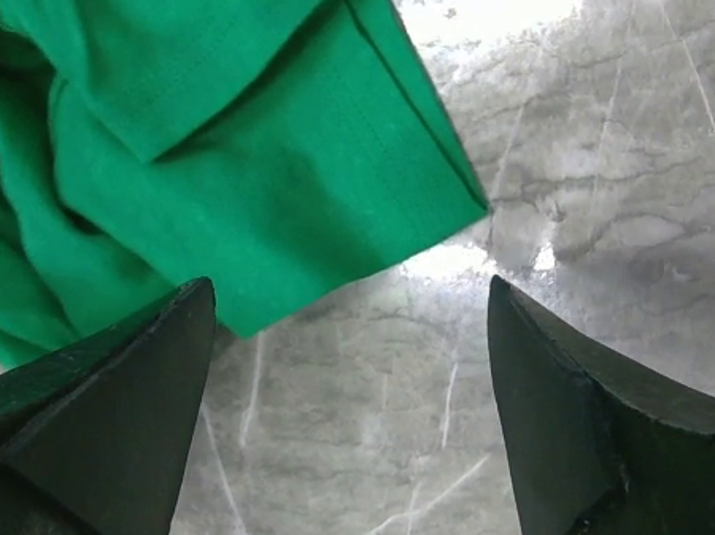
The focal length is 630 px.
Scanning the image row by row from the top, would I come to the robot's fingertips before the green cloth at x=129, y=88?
no
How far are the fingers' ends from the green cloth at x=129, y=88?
approximately 3.9 inches
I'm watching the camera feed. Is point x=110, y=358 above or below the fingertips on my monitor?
below
